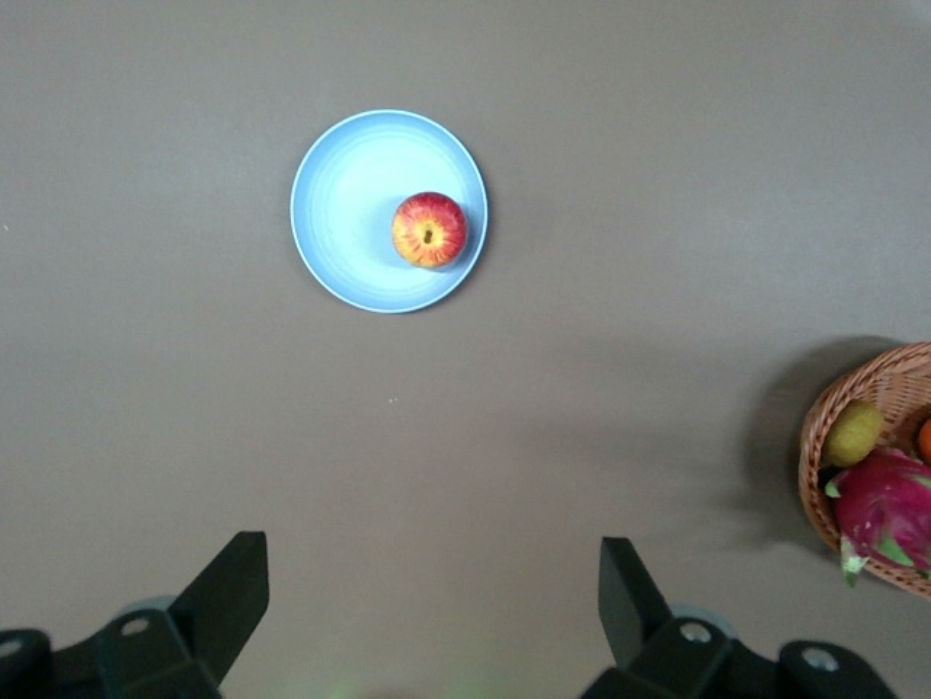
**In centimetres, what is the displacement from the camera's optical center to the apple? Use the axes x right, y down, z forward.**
(-3.6, -11.7, 52.4)

